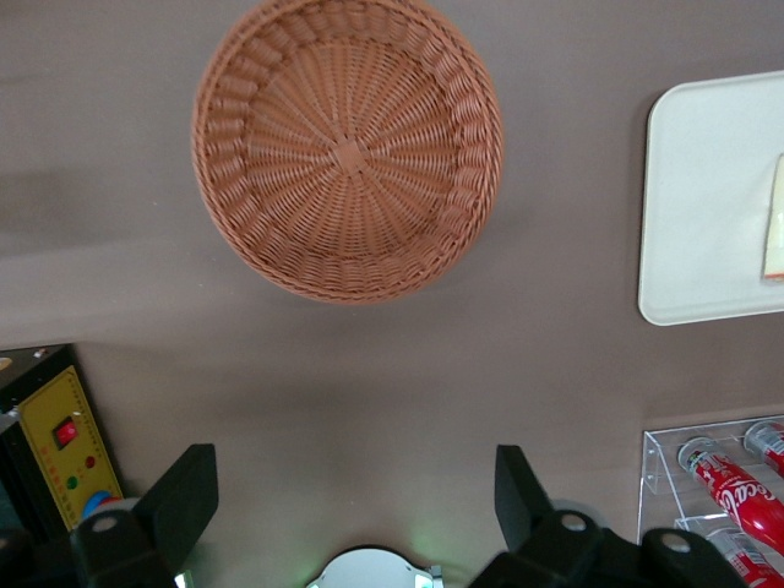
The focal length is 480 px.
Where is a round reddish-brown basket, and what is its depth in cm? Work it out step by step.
Position in the image: (349, 141)
Opposite edges: (194, 151), (501, 151)
Size in pixels = 501 - 194 = 307 px
Physical size: about 28.8 cm
Distance = focal length * physical size / size in pixels = 480 * 28.8 / 307 = 45.0 cm
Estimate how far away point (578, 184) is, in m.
0.51
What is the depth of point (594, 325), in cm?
57.1
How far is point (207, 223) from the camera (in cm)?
51.9
